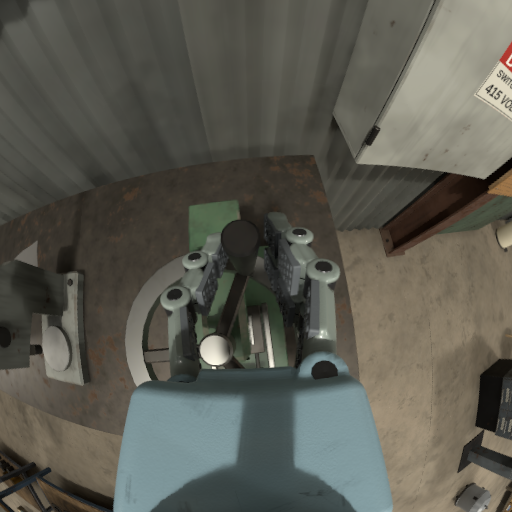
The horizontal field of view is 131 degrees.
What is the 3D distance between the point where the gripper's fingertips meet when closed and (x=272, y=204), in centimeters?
39.9

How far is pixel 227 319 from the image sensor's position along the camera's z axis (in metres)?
0.175

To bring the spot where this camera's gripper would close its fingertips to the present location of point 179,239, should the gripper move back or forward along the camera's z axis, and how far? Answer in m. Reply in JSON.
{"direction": "forward", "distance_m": 0.352}

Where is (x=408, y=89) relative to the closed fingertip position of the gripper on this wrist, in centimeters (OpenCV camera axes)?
(25.4, -26.6, 8.7)

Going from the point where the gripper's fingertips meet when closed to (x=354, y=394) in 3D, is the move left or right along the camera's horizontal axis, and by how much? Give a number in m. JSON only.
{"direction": "right", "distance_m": 0.031}

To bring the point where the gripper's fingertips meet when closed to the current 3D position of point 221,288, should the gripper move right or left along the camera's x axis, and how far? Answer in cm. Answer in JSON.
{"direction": "left", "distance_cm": 3.1}

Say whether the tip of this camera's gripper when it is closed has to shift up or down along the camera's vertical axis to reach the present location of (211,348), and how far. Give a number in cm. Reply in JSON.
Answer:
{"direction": "down", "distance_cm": 7.6}

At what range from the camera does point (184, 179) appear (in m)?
0.544

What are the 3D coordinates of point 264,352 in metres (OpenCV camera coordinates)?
(0.017, 0.190, 0.414)

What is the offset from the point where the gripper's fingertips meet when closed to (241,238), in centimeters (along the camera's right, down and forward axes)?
(-0.2, -0.5, -2.7)

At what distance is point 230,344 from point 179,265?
7.9cm

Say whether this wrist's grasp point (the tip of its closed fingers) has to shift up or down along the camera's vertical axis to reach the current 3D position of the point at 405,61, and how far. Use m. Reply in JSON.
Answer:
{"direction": "up", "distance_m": 0.293}

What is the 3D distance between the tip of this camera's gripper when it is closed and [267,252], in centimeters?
1.4

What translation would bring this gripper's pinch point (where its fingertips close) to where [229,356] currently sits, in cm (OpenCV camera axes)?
(-1.4, 8.2, 1.5)

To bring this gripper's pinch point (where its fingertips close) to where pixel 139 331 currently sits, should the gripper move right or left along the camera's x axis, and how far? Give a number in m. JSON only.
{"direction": "left", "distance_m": 0.094}

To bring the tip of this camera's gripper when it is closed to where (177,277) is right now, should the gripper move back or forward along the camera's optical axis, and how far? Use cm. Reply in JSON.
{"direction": "forward", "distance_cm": 3.6}

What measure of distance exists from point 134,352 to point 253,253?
0.141 m

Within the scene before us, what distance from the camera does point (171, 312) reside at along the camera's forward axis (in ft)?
0.314

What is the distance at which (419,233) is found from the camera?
1122mm

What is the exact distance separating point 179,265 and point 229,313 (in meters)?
0.059
